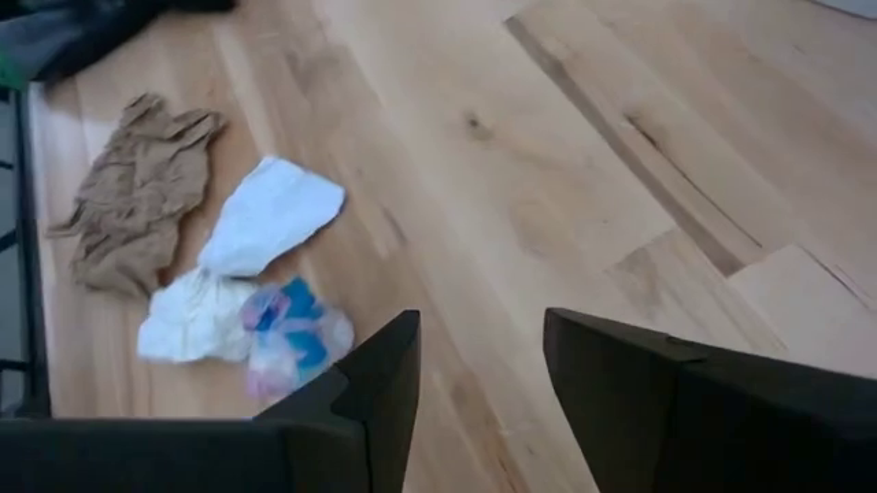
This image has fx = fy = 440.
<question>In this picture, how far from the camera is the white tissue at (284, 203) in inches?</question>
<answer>10.6 inches</answer>
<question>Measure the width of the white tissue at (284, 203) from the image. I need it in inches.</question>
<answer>3.3 inches</answer>
